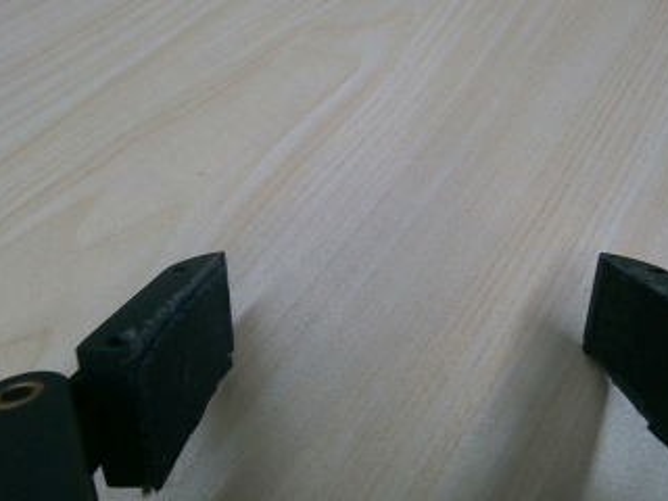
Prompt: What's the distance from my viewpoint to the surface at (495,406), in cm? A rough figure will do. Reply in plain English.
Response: Depth: 10 cm.

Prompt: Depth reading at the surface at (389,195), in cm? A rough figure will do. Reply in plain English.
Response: I'd estimate 12 cm.

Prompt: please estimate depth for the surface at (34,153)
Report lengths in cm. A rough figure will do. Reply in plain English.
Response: Around 14 cm.

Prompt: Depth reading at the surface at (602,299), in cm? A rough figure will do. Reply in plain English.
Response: Around 8 cm.

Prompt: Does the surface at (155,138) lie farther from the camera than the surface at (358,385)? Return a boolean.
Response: true

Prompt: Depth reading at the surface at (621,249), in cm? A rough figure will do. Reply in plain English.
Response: Depth: 11 cm.

